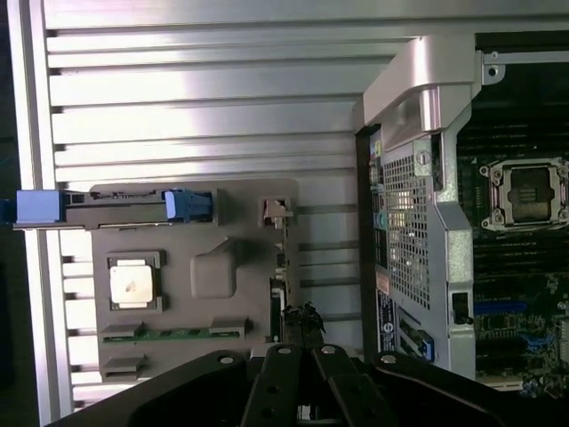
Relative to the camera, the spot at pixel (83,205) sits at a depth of 21.9 cm.
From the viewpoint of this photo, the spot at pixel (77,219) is 21.9 cm away.
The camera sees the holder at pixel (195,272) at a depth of 23.3 cm.
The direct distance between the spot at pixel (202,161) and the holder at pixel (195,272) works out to 17.4 cm.
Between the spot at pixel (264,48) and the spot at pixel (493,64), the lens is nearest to the spot at pixel (493,64).
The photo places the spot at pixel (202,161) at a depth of 37.5 cm.
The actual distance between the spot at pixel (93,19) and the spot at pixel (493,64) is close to 38.3 cm.
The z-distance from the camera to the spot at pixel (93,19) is 36.7 cm.
